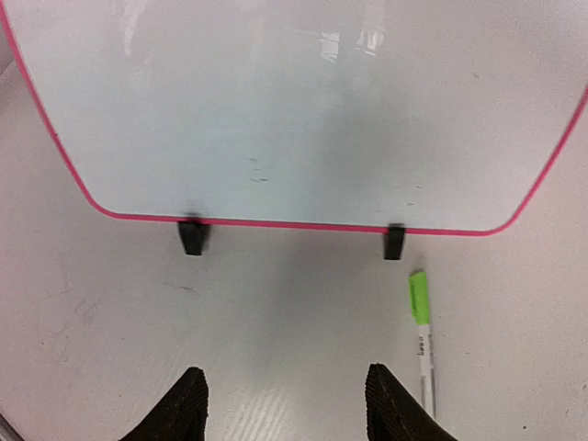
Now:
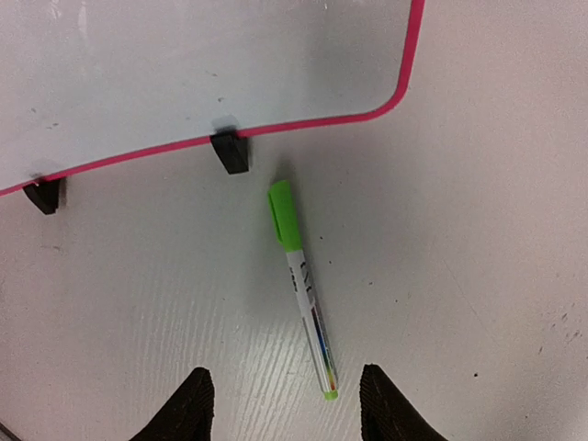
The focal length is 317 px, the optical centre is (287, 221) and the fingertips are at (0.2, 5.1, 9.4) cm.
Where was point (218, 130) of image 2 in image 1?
[391, 225]
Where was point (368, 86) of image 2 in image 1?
[497, 213]
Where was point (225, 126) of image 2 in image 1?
[397, 223]
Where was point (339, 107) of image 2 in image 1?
[475, 223]
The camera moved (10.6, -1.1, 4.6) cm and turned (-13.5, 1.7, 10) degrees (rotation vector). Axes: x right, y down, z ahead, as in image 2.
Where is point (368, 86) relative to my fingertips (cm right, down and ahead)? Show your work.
Match in image 1: (497, 213)
Lens distortion: too large to triangulate
Depth by eye ≈ 15.4 cm
Right of the camera ≈ 4.3 cm
Down from the camera ≈ -7.1 cm
Offset = (right, down, depth) - fingertips = (4.3, -7.1, 15.4) - (0.2, 5.1, 9.4) = (4.1, -12.2, 6.0) cm
Between the fingers? no
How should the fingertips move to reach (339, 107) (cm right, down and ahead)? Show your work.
Match in image 1: (475, 223)
Lens distortion: too large to triangulate
Depth by eye ≈ 16.7 cm
Right of the camera ≈ 2.9 cm
Down from the camera ≈ -6.4 cm
Offset = (right, down, depth) - fingertips = (2.9, -6.4, 16.7) - (0.2, 5.1, 9.4) = (2.7, -11.5, 7.3) cm
Between the fingers? no
